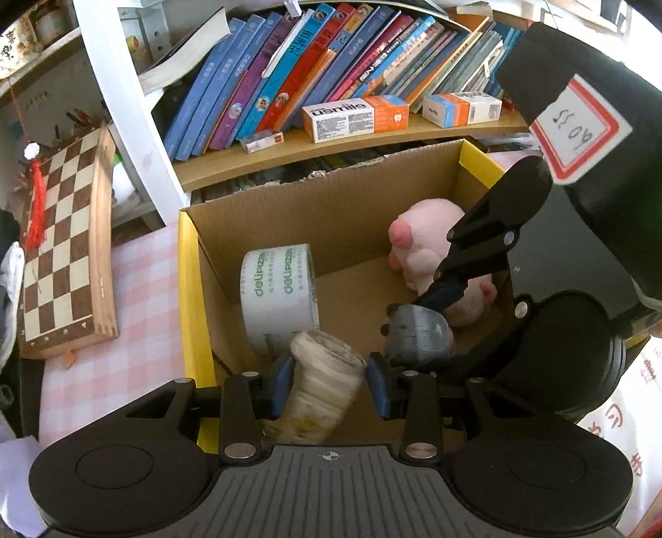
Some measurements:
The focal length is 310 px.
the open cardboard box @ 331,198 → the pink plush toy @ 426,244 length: 0.080 m.
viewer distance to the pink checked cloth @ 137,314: 0.286 m.
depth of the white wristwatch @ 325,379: 0.135 m.
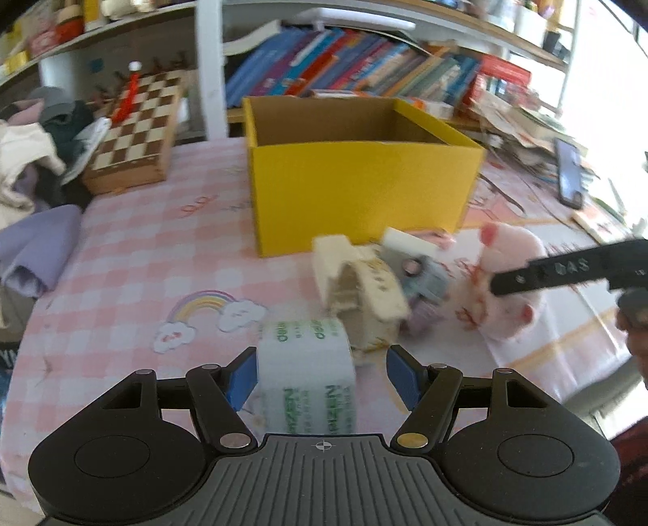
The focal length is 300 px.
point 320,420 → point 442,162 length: 0.258 m.
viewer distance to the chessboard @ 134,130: 0.386 m.
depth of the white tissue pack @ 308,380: 0.118 m.
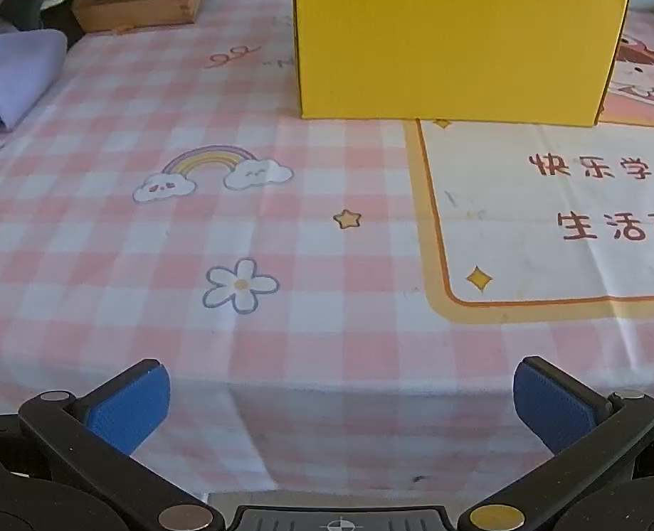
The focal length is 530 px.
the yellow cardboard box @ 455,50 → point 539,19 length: 0.065 m.
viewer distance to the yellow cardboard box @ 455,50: 0.341 m.
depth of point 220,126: 0.386 m.
